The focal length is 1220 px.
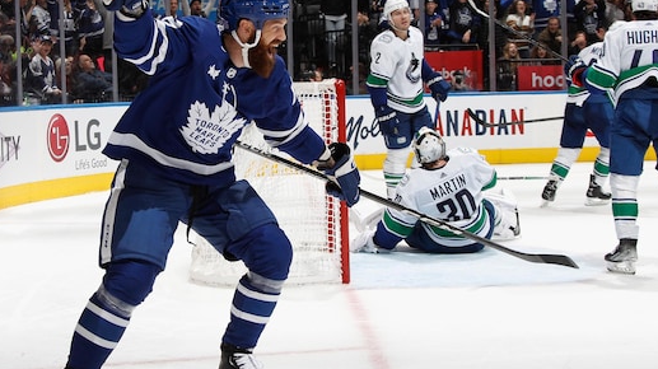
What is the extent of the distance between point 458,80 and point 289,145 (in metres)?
8.80

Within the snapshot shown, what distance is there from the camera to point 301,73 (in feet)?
39.3

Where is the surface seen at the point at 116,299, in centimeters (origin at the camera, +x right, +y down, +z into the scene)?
(-54, 29, 309)

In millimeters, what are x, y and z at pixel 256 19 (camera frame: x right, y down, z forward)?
(-193, -439, 3265)

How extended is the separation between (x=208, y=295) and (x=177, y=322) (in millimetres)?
544

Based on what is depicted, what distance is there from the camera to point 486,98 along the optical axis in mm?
11826

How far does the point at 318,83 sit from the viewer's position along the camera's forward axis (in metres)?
5.74

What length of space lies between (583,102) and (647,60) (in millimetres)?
2866

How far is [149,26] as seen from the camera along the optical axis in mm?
3003

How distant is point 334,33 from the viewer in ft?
39.7

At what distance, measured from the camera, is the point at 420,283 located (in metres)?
5.41

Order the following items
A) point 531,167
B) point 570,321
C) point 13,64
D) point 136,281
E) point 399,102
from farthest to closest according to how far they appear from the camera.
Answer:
point 531,167, point 13,64, point 399,102, point 570,321, point 136,281

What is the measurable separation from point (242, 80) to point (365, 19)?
353 inches

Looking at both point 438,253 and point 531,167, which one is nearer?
point 438,253

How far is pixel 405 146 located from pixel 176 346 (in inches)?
158

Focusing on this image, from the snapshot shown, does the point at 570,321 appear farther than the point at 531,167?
No

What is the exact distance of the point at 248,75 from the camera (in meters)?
3.34

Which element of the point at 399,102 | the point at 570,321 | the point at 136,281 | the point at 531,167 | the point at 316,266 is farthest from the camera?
the point at 531,167

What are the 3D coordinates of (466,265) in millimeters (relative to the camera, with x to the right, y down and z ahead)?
(660, 388, 5864)

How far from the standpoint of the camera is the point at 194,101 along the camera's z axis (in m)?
3.22

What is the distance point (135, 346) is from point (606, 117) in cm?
482

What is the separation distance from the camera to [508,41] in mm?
12425

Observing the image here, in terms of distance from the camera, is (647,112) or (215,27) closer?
(215,27)
